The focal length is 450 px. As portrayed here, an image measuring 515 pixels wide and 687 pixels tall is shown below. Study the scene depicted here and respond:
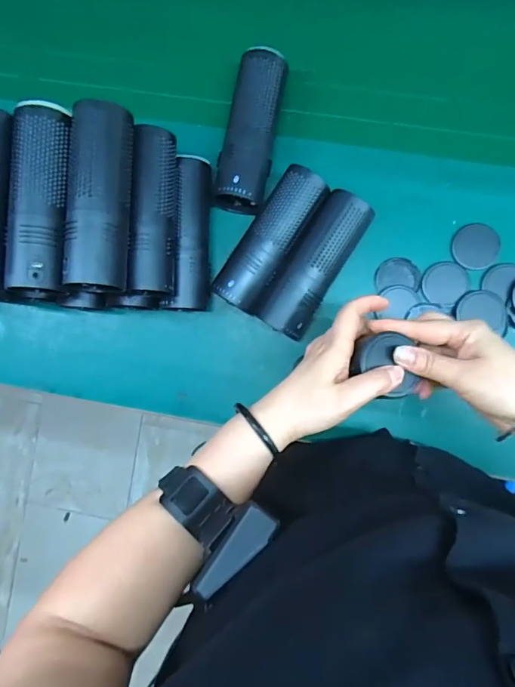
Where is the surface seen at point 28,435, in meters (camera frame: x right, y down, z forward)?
(-0.664, 0.266, 1.313)

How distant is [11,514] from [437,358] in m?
1.381

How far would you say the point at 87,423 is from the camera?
129.8cm

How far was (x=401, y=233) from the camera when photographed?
1.698 feet

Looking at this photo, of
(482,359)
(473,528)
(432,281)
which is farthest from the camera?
(432,281)

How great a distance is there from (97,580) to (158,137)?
0.392 metres

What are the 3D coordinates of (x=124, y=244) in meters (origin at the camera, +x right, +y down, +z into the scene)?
(-0.123, -0.091, 0.419)

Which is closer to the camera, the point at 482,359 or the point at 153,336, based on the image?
the point at 482,359

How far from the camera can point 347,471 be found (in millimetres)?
363

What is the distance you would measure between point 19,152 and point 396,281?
0.403 metres

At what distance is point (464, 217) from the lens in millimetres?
517

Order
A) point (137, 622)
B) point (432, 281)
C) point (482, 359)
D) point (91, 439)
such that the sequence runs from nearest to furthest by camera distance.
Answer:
1. point (137, 622)
2. point (482, 359)
3. point (432, 281)
4. point (91, 439)

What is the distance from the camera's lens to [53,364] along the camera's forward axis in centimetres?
54.8

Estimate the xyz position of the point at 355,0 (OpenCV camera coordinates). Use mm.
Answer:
(220, -771, 1017)

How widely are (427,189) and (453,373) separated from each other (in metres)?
0.269

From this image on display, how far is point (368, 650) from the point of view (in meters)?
0.156

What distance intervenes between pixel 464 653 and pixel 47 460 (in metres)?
1.353

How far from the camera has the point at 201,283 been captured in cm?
50.3

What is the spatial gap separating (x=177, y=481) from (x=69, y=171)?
11.53 inches

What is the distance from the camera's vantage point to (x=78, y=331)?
1.787 ft

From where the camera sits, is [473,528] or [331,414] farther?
[331,414]

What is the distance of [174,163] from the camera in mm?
475

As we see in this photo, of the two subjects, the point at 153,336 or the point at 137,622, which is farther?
the point at 153,336
